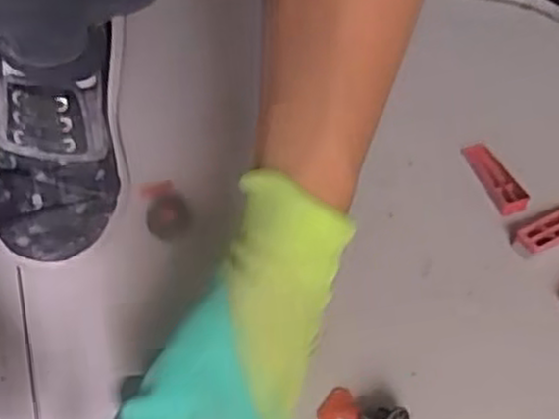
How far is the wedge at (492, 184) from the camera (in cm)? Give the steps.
Opposite edges: (474, 144), (519, 214)
Physical size ≈ 6.2 cm
Size in pixels = √((519 - 474)² + (214 - 144)²) = 83 px
Focal length ≈ 740 px
Distance = focal length · physical size / size in pixels = 740 · 6.2 / 83 = 55.3 cm
